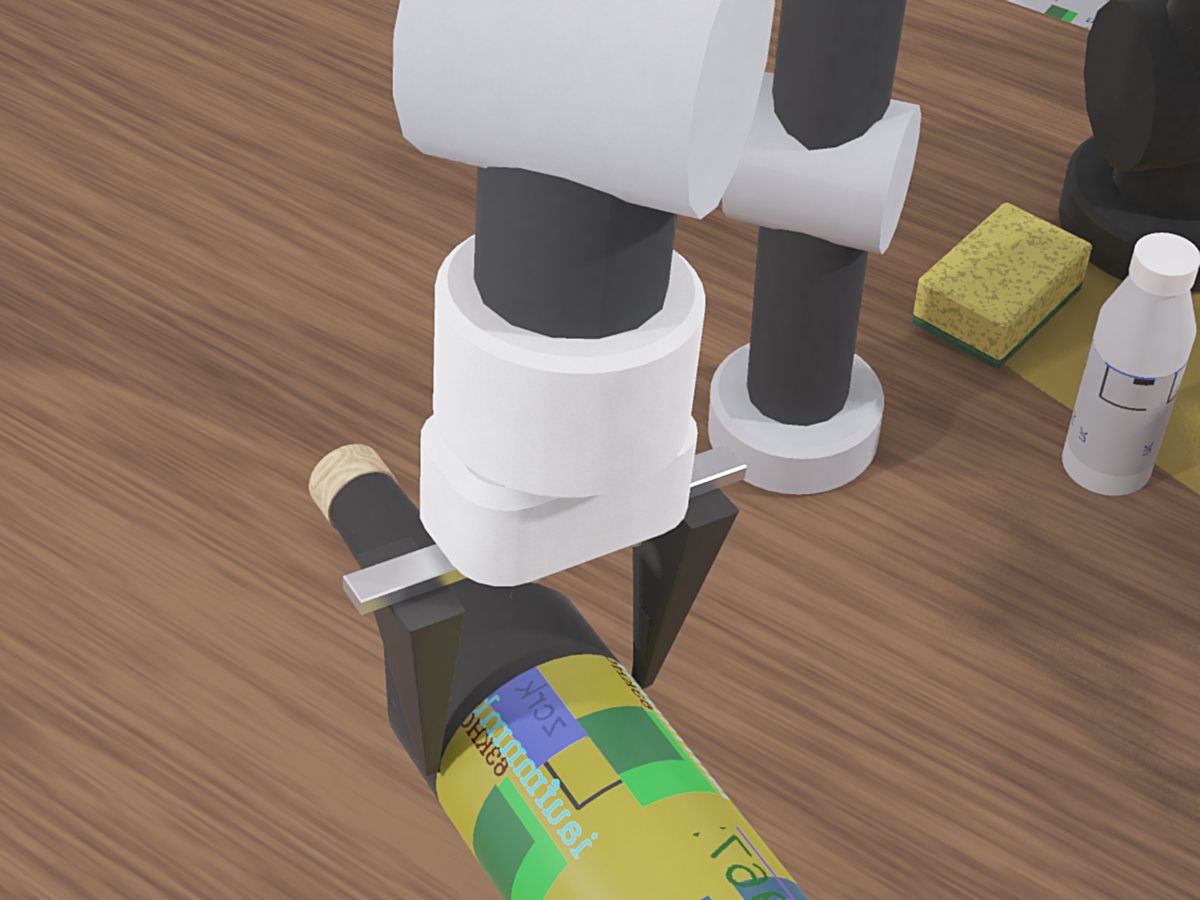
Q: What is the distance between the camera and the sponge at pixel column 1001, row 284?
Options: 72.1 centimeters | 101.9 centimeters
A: 101.9 centimeters
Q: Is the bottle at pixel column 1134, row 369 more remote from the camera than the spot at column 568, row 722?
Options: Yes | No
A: Yes
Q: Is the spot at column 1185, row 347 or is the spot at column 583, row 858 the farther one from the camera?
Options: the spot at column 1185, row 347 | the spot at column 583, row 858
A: the spot at column 1185, row 347
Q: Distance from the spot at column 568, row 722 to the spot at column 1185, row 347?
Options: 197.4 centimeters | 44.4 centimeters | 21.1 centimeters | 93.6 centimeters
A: 44.4 centimeters
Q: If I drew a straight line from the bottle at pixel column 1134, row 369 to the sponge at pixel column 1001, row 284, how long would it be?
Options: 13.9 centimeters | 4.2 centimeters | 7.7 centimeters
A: 13.9 centimeters
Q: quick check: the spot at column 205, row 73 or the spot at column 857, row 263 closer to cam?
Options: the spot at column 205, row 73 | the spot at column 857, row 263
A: the spot at column 857, row 263
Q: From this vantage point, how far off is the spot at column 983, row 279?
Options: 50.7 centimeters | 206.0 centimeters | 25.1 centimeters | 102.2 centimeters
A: 102.2 centimeters
